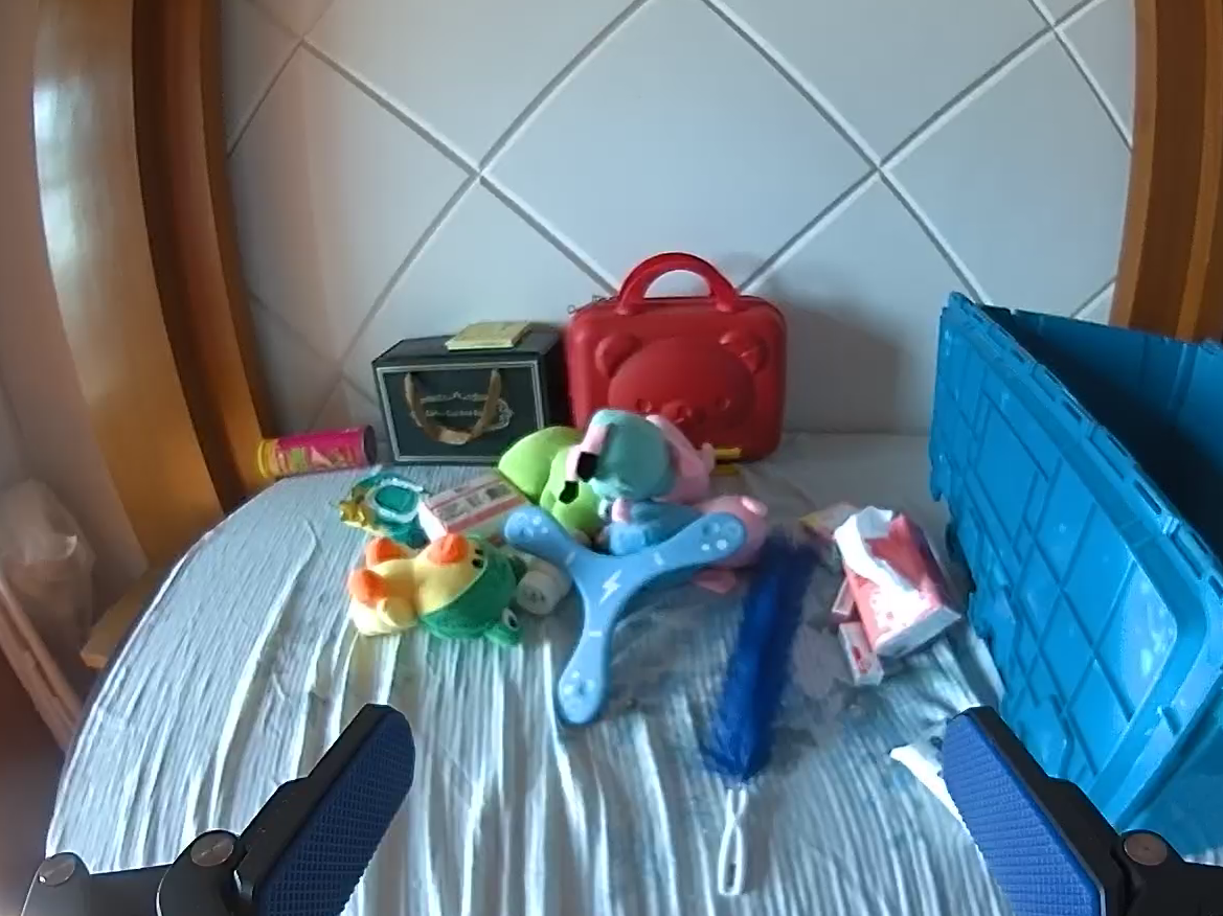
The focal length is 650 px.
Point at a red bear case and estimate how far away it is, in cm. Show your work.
Location: (678, 373)
Edges: (568, 323), (786, 378)
Apparent size = √((786 - 568)² + (378 - 323)²) = 225 px
Physical size ≈ 30.7 cm
Depth = focal length × physical size / apparent size = 650 × 30.7 / 225 = 88.7 cm
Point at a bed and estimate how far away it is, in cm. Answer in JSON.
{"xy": [589, 907], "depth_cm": 40.5}
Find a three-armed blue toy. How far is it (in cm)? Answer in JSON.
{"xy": [620, 582], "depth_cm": 63.6}
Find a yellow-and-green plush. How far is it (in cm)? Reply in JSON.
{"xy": [432, 588], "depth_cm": 59.6}
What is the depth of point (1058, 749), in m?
0.35
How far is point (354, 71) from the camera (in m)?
0.72
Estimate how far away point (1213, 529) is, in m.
0.60
